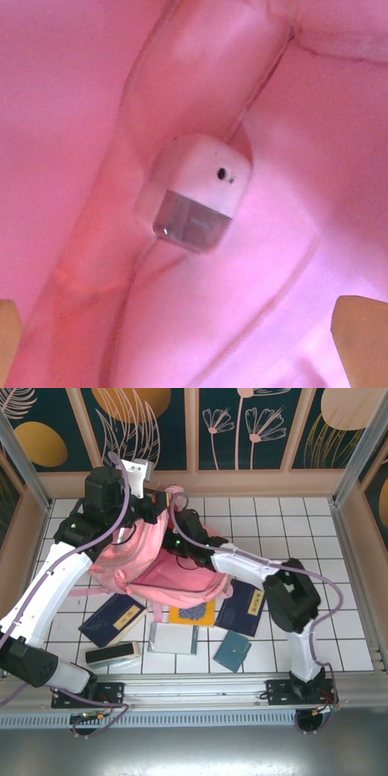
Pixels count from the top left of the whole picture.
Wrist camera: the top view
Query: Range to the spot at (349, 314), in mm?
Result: 88 mm
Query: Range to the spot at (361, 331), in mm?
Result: 83 mm
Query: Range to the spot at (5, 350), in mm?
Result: 83 mm
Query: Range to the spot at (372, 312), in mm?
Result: 81 mm
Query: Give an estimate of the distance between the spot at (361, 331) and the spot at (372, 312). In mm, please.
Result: 6 mm
